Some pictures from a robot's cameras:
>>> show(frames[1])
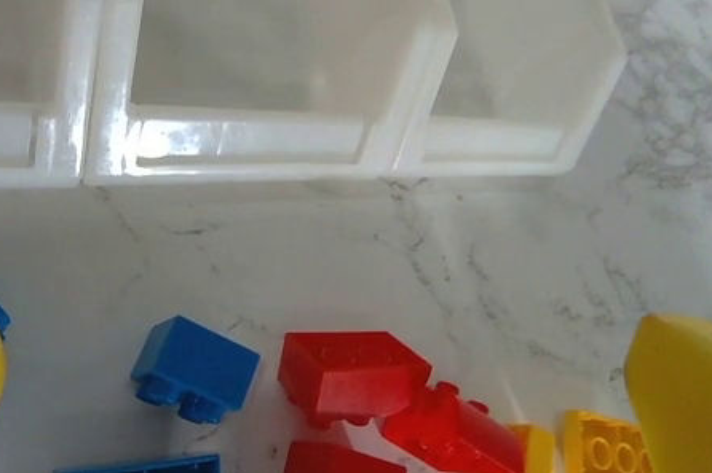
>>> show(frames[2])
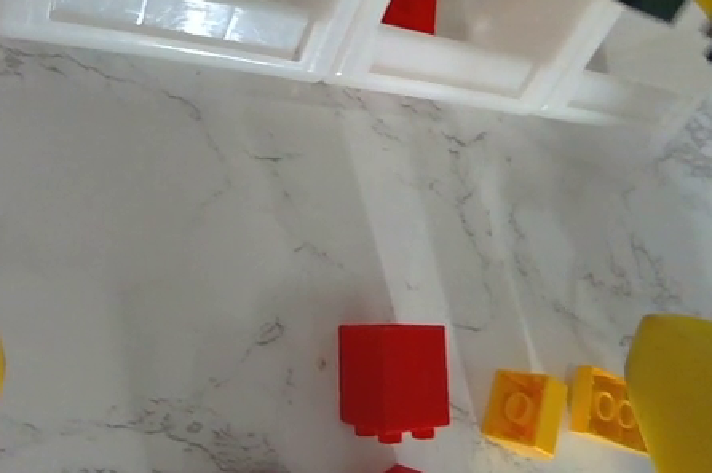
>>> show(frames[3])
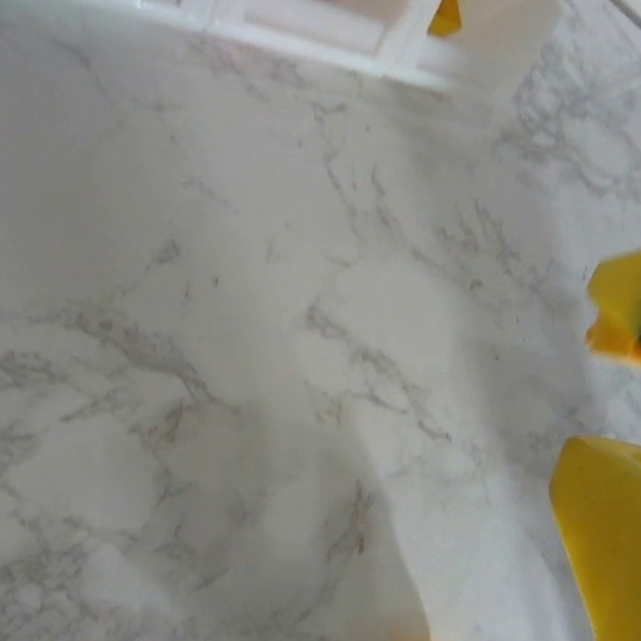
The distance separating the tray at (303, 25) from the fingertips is 24.7 cm.
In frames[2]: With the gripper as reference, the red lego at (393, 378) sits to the right.
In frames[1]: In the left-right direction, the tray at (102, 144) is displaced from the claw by 7.0 cm left.
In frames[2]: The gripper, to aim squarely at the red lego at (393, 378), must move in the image down.
